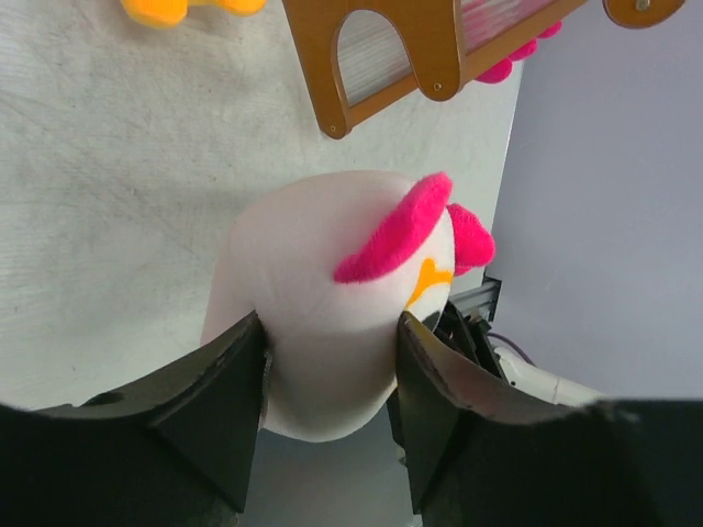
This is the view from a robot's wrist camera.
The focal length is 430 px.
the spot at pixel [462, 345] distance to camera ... 29.3 cm
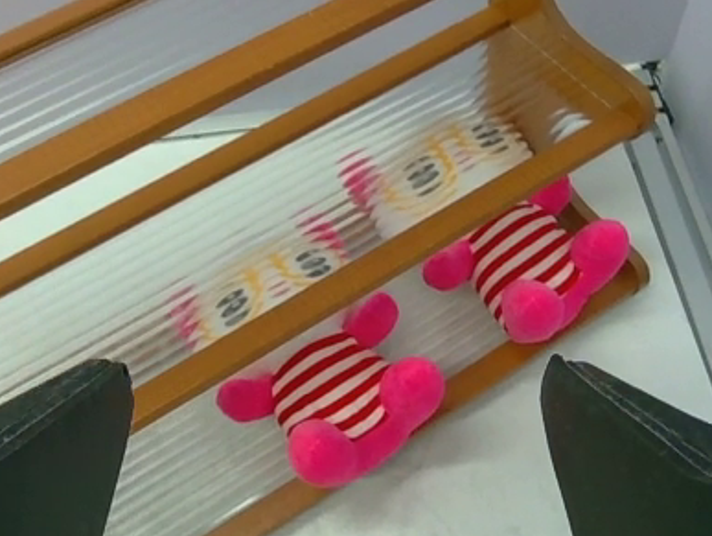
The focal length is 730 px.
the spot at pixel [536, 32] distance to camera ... 48.7 cm
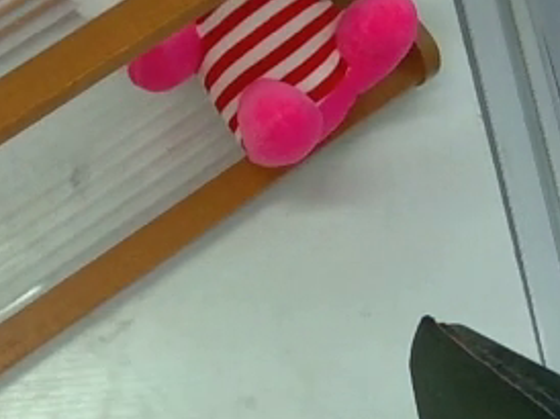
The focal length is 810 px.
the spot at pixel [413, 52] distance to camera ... 44.2 cm
